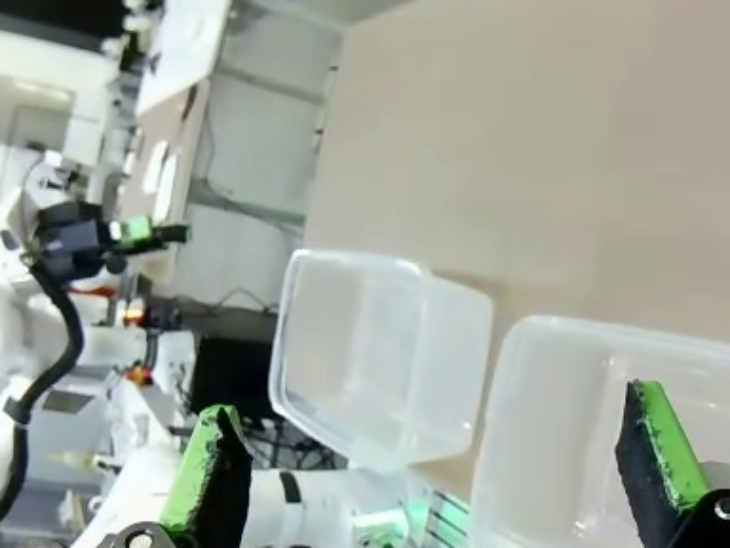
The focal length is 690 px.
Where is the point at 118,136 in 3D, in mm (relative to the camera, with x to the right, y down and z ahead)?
(-2047, -1118, 5399)

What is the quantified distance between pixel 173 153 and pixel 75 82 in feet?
12.973

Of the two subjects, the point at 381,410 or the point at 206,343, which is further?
the point at 206,343

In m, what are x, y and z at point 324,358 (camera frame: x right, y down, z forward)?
(-0.060, 0.122, 0.994)

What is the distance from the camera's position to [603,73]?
1.954 feet

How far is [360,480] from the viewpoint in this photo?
100.5cm

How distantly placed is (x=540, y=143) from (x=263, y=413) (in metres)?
1.615

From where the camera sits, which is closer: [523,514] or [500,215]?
[523,514]

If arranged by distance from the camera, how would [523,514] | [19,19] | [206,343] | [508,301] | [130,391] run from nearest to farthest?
[523,514] < [508,301] < [206,343] < [130,391] < [19,19]

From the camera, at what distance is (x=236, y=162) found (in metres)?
3.160

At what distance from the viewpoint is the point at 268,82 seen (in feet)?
10.424

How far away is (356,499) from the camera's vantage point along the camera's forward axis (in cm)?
96.8

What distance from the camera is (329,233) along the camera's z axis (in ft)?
3.391

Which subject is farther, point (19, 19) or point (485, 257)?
point (19, 19)

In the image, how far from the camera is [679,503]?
9.9 cm

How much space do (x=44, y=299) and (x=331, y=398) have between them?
0.408m

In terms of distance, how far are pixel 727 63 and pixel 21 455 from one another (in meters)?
0.863

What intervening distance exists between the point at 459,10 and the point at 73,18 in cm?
545.3

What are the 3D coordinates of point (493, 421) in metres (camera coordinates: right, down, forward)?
(0.099, 0.115, 0.522)

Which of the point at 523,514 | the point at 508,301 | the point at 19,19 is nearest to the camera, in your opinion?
the point at 523,514

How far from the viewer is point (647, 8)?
1.822ft

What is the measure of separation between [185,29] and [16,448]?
1.895 meters

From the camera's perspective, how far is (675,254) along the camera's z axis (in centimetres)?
50.4
